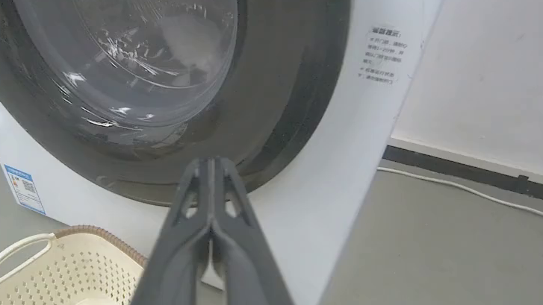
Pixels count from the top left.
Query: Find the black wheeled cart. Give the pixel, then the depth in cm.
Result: I can't tell, because I don't see any black wheeled cart.
